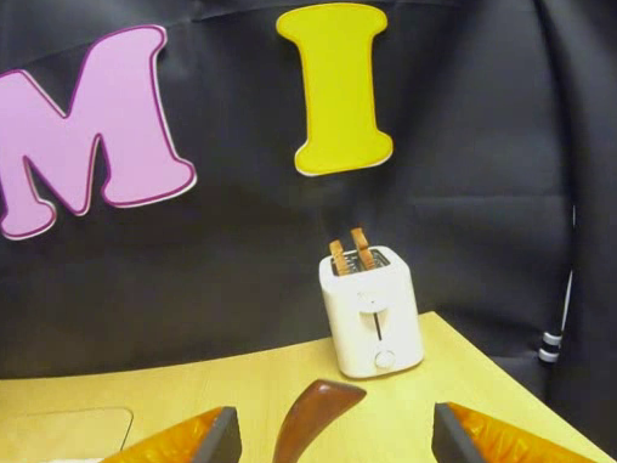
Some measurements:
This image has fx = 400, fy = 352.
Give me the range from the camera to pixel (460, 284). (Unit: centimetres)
65.4cm
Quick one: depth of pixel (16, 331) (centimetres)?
59.7cm
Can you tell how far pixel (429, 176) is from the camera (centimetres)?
61.5cm
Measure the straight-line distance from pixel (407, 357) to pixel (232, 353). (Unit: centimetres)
33.1cm
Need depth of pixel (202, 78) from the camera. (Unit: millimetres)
525mm
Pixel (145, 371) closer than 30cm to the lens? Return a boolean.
false
